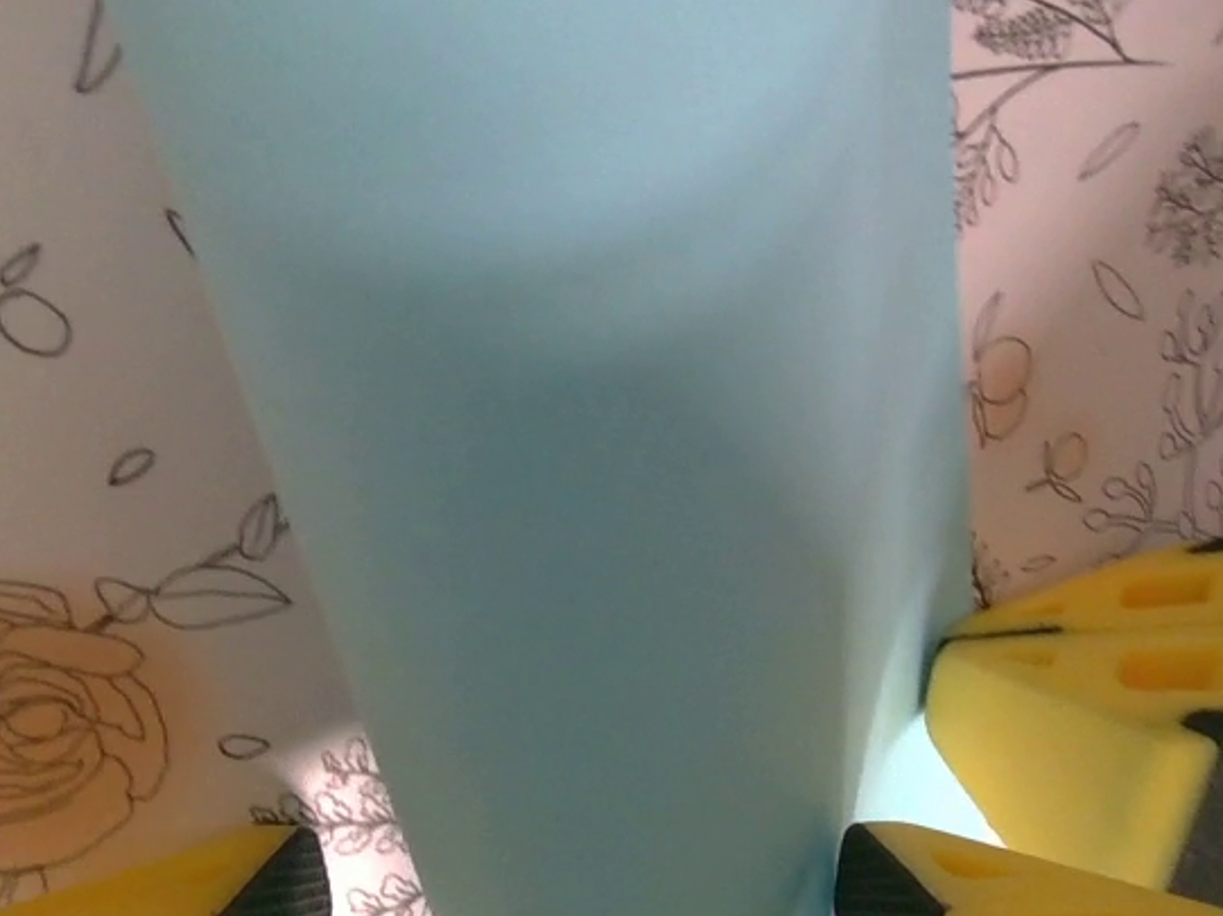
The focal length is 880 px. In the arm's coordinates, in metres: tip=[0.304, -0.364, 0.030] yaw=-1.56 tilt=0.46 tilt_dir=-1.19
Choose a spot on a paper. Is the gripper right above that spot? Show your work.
Paper: pixel (71, 586)
Spot straight below the gripper: (574, 855)
Offset right in the picture ≈ -0.044 m
Offset up in the picture ≈ 0.034 m
Picture right, in the arm's axes = (cos(yaw), sin(yaw)) = (cos(-1.56), sin(-1.56)) = (0.011, -1.000)
Picture up, in the arm's axes = (-sin(yaw), cos(yaw)) = (1.000, 0.011)
Move = offset right × picture right + offset up × picture up = -0.044 × (0.011, -1.000) + 0.034 × (1.000, 0.011) = (0.034, 0.044) m
Goal = tip + move = (0.304, -0.364) + (0.034, 0.044) = (0.338, -0.320) m
Length of the move = √(0.034² + 0.044²) = 0.056 m
Lined up (within 0.02 m)? 0.056 ≥ 0.02, so no
